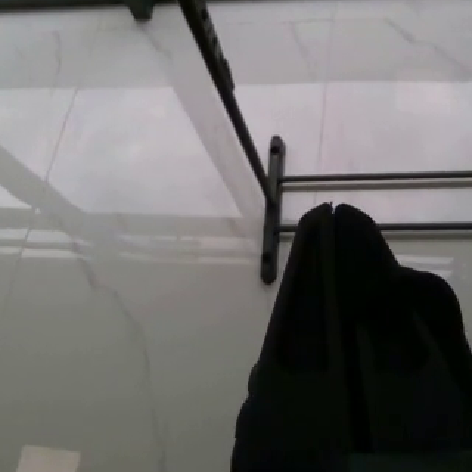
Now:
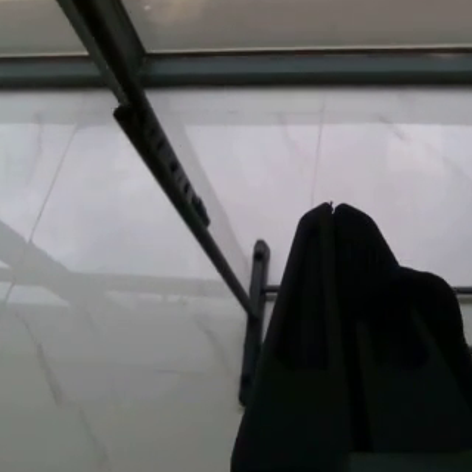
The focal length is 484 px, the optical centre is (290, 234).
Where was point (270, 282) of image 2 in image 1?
[286, 173]
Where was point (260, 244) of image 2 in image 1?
[276, 139]
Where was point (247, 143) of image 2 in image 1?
[260, 51]
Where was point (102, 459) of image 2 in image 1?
[137, 330]
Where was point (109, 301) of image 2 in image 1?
[136, 197]
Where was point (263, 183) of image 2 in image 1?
[276, 87]
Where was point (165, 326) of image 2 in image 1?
[189, 217]
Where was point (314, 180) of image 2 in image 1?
[326, 84]
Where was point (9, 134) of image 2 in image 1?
[30, 52]
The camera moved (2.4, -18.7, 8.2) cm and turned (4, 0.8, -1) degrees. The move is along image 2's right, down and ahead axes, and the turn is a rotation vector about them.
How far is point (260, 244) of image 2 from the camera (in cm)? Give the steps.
Match in image 1: (276, 139)
Lens distortion: small
Without the rotation = (276, 139) rotated by (-4, -0.8, 1) degrees = (271, 173)
Shift in y = 173 - 244 = -71 px
Pixels from centre = 173 - 234 = -61 px
Depth = (focal length · move down - pixels from centre · move ahead) / shift = (484 · (-18.7) - (-61) · 8.2) / (-71) = (-9050.8 - (-500.2)) / (-71) = -8550.6 / (-71) = 120.4 cm
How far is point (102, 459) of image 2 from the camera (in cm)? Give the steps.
Match in image 1: (137, 330)
Lens distortion: small
Without the rotation = (137, 330) rotated by (-4, -0.8, 1) degrees = (125, 363)
Shift in y = 363 - 459 = -96 px
Pixels from centre = 363 - 234 = 129 px
Depth = (focal length · move down - pixels from centre · move ahead) / shift = (484 · (-18.7) - 129 · 8.2) / (-96) = (-9050.8 - 1057.8) / (-96) = -10108.6 / (-96) = 105.3 cm
